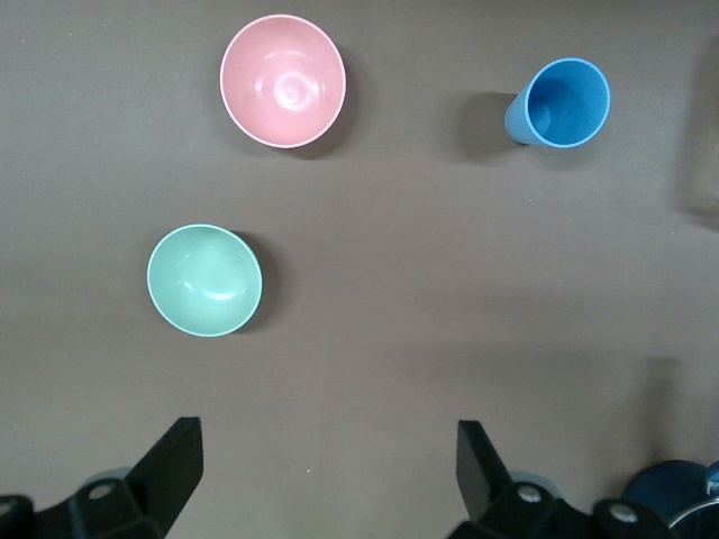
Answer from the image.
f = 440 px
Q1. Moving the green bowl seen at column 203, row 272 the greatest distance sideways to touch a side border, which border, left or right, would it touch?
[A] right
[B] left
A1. [A]

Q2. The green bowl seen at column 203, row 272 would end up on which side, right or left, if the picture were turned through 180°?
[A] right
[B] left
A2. [A]

